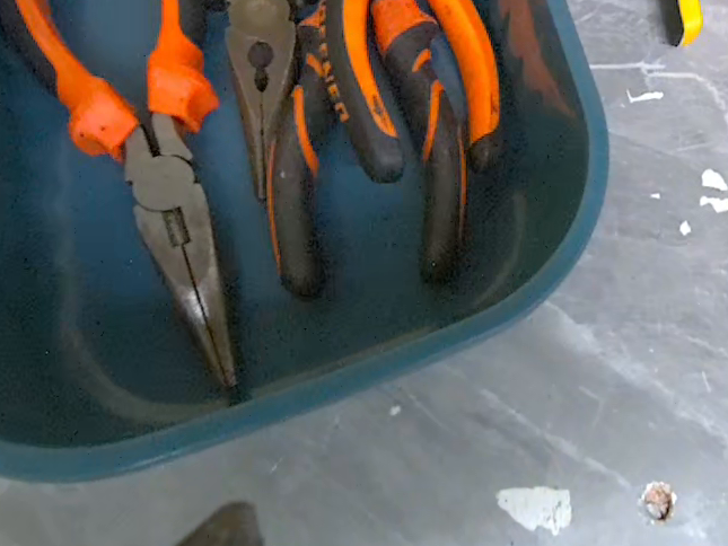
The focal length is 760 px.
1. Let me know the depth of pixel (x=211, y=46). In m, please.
0.277
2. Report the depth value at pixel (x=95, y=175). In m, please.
0.265
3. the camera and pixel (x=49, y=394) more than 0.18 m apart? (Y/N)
Y
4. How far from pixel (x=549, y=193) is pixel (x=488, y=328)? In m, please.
0.059
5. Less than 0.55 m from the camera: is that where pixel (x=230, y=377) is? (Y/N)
Y
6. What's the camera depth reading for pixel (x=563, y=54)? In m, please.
0.197
